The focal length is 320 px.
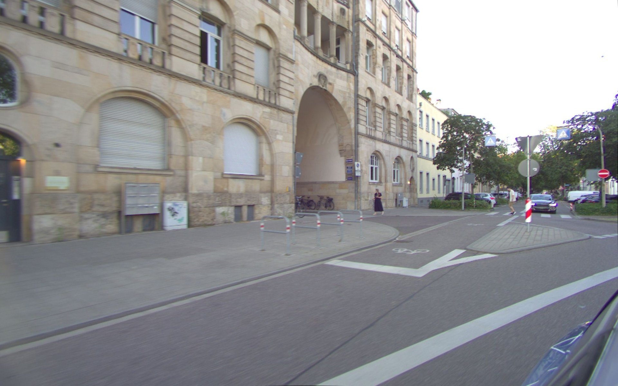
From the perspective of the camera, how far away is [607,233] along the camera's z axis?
10.4 m

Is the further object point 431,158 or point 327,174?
point 431,158

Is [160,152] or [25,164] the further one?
[160,152]

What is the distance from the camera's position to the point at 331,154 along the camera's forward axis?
79.4 ft

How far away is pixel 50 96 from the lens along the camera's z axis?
28.6ft

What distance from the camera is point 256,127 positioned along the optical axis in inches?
601

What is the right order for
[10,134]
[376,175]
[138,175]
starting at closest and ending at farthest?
[10,134] < [138,175] < [376,175]

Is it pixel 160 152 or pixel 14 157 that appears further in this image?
pixel 160 152

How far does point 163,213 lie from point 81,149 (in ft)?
10.2

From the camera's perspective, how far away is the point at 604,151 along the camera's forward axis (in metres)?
24.1

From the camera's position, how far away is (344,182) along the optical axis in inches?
925

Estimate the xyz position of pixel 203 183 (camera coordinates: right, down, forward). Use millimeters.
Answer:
(-4001, -222, 12601)

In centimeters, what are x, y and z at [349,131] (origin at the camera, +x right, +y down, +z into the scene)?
(321, -400, 2280)

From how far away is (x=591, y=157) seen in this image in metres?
23.8

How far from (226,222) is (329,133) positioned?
42.5 feet

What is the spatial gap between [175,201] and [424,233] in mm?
8918

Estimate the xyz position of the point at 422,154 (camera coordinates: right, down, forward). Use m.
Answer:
(12.80, -3.66, 34.72)

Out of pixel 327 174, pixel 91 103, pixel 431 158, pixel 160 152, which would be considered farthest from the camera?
pixel 431 158

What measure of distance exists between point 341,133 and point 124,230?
16400 mm

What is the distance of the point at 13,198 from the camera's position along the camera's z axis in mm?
8500

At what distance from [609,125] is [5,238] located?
3301 centimetres

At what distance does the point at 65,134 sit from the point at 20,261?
3.94m

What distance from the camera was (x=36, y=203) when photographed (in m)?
8.44
